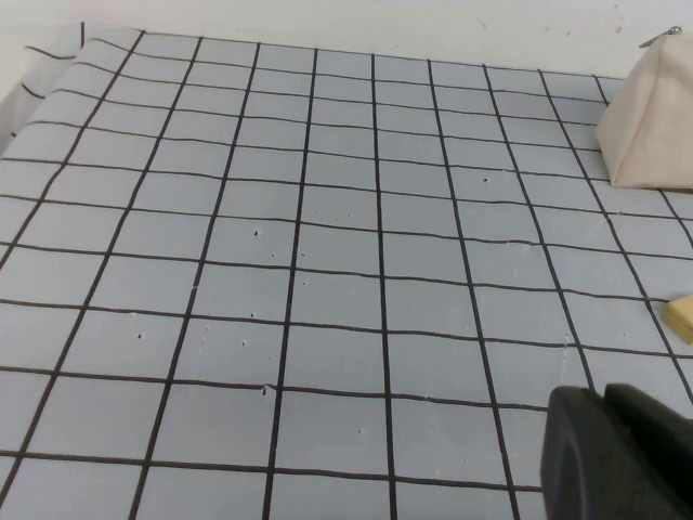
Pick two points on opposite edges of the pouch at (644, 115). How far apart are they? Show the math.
Physical span ≈ 8.7 cm
Edges: (644, 53), (644, 187)
Span in the image = 187 - 53 = 134 px
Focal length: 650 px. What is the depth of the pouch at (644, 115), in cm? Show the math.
Depth = focal length · physical span / span in the image = 650 · 8.7 / 134 = 42.2 cm
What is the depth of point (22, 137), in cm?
42.9
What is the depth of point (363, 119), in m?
0.491
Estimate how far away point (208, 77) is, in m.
0.517
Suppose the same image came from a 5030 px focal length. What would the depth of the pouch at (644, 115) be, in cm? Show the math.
Depth = focal length · physical span / span in the image = 5030 · 8.7 / 134 = 326.6 cm
